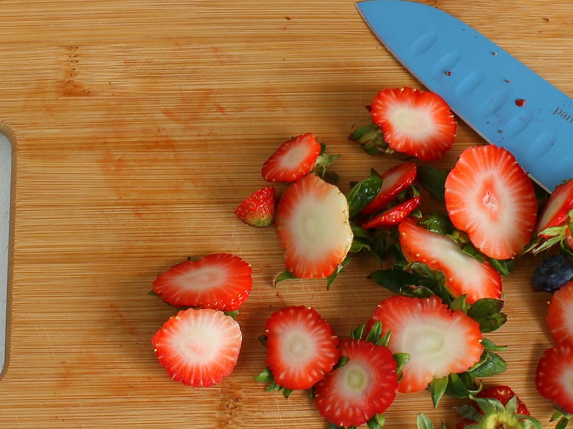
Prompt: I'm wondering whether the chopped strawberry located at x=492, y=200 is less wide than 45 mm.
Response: Yes.

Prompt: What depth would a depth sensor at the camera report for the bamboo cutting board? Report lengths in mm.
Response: Approx. 515 mm.

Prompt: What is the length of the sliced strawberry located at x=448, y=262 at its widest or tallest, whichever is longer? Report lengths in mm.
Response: Approx. 45 mm.

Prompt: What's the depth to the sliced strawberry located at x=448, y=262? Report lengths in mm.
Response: Approx. 482 mm.

